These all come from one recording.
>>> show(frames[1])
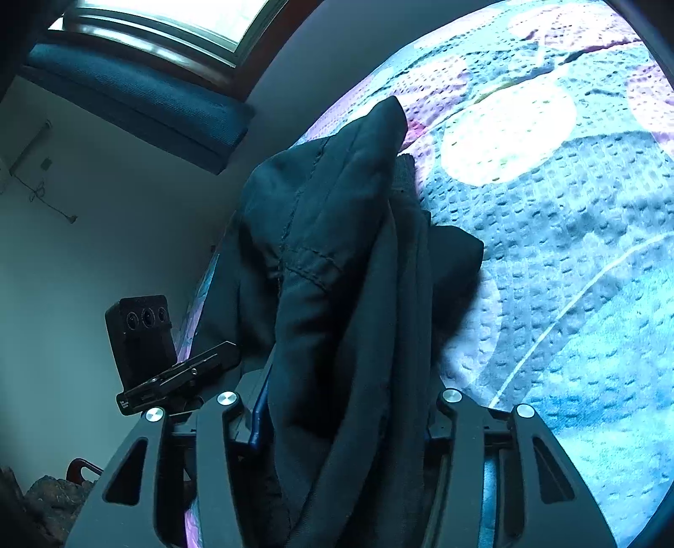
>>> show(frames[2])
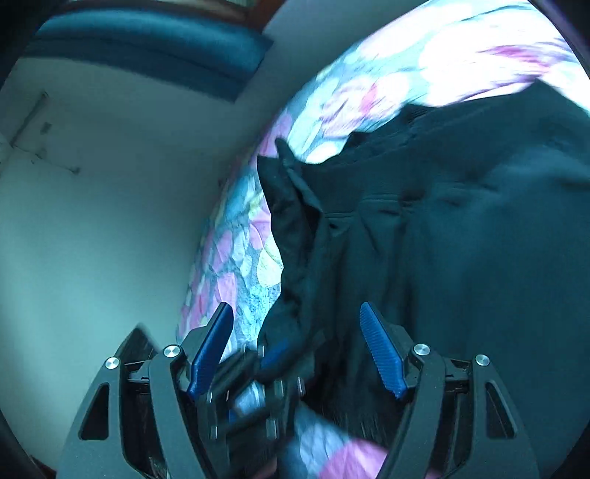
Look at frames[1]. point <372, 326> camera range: 79 millimeters
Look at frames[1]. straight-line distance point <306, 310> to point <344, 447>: 45 millimeters
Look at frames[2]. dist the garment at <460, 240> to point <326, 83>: 396 millimeters
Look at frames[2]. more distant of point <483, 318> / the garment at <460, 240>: The garment at <460, 240>
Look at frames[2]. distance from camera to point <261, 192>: 503 millimeters
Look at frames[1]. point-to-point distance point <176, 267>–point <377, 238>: 1349 millimeters
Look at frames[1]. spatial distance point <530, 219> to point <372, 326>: 81 millimeters
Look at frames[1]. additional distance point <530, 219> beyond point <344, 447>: 22 millimeters
